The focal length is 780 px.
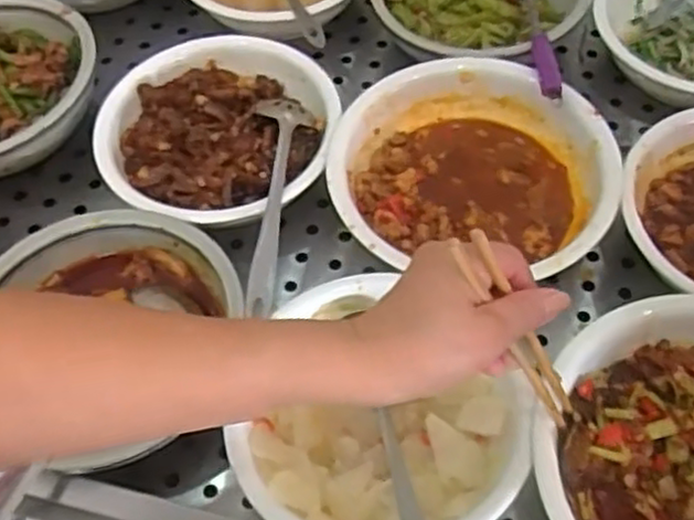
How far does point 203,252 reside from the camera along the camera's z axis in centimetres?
66.2

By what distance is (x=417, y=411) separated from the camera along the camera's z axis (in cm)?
58.7

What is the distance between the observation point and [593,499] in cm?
53.5

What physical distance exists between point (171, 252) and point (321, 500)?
253mm

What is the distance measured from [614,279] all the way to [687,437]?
0.627 ft

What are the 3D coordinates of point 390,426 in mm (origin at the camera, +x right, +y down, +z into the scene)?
(33, 126, 582)

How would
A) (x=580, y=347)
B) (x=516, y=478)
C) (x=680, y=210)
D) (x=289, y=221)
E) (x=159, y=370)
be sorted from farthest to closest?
(x=289, y=221)
(x=680, y=210)
(x=580, y=347)
(x=516, y=478)
(x=159, y=370)

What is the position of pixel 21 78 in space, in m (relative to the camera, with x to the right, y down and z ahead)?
(-0.316, -0.176, 0.773)

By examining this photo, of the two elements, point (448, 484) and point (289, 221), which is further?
point (289, 221)

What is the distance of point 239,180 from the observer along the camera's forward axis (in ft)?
2.247

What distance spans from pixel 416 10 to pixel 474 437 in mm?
451

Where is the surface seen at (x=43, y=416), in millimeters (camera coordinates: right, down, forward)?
(-135, 70, 349)

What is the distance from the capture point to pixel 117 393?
35.9cm

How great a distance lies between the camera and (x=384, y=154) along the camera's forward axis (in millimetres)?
731

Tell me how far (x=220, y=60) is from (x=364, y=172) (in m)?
0.199

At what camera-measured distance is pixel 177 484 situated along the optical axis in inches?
23.80

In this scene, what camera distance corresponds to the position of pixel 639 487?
1.767 ft

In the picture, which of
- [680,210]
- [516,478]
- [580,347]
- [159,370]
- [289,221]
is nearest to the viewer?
[159,370]

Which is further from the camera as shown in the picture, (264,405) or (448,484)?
(448,484)

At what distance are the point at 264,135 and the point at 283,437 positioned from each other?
0.275 meters

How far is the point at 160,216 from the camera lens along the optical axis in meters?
0.659

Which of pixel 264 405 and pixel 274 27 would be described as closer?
pixel 264 405

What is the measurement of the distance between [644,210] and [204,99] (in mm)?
423
